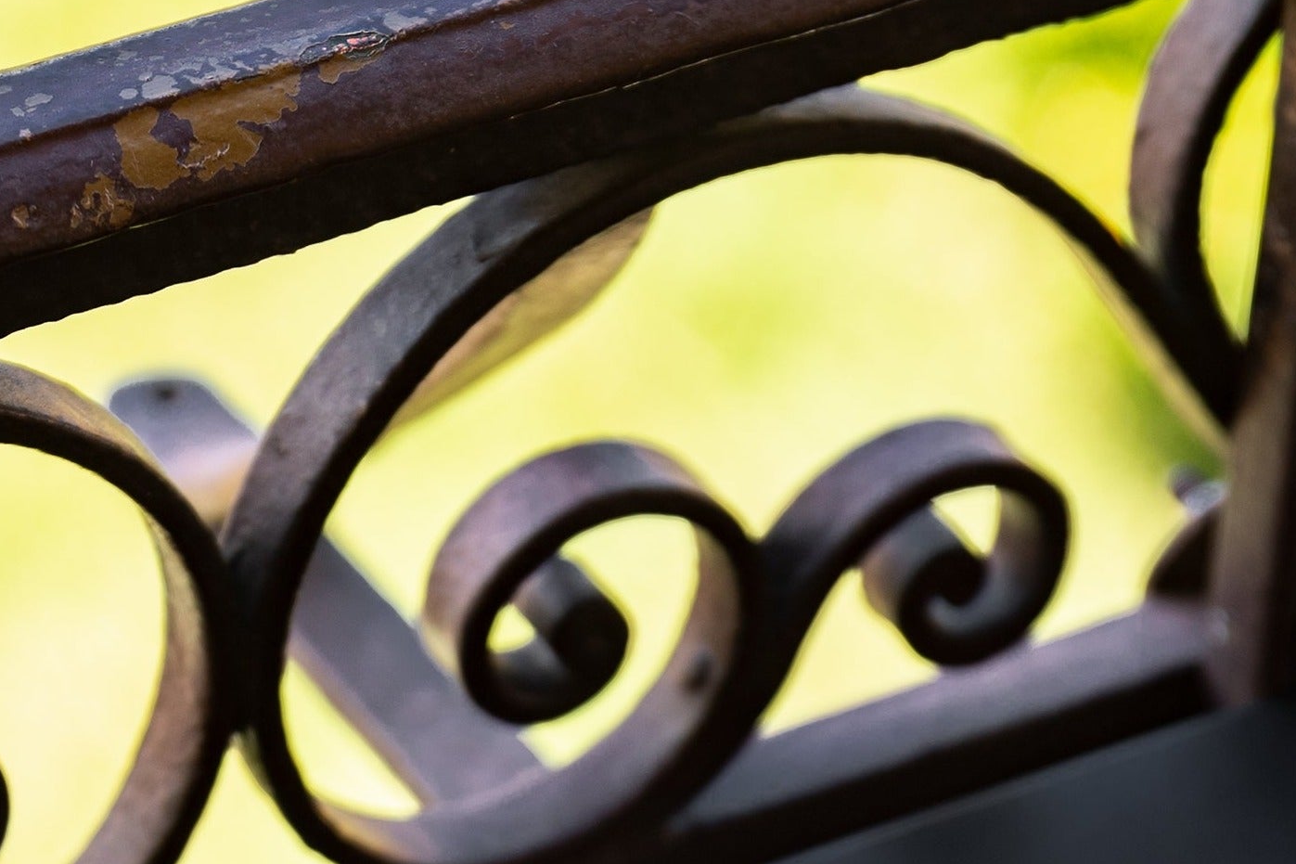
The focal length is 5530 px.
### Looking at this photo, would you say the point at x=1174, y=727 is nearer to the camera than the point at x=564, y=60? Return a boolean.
False

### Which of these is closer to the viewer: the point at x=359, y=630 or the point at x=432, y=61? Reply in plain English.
Between the point at x=359, y=630 and the point at x=432, y=61, the one that comes first in depth is the point at x=432, y=61.

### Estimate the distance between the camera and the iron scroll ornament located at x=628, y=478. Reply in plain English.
The iron scroll ornament located at x=628, y=478 has a depth from the camera of 34.3 in.

